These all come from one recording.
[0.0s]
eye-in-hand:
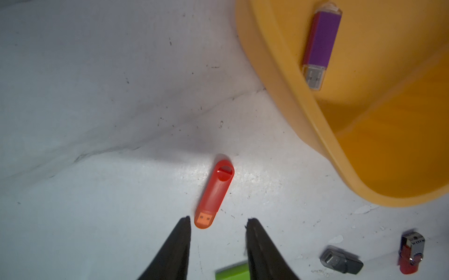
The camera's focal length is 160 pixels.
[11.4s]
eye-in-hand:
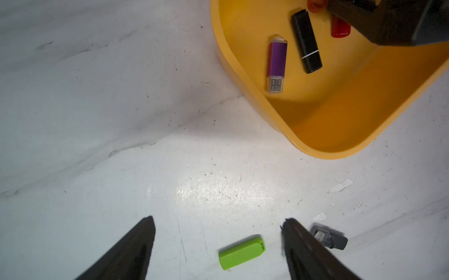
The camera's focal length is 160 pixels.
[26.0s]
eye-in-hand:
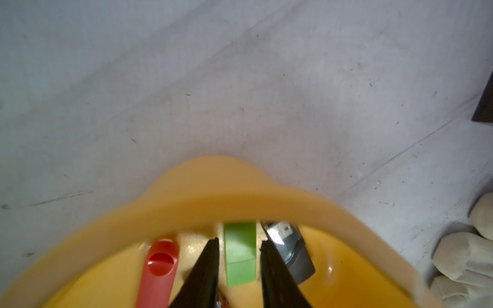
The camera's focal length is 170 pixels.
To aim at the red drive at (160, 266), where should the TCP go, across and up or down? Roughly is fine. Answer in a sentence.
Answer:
Go 45 mm to the left and 7 mm down.
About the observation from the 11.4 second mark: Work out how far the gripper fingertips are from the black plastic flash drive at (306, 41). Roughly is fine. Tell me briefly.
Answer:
My estimate: 180 mm.
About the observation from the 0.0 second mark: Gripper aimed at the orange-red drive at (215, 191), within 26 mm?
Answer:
Yes
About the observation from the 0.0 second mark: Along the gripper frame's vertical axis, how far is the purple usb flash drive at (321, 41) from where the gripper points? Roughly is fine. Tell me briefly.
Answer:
Around 95 mm up, I think.
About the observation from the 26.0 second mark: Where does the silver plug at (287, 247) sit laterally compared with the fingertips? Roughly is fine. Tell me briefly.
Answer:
Around 27 mm to the right.
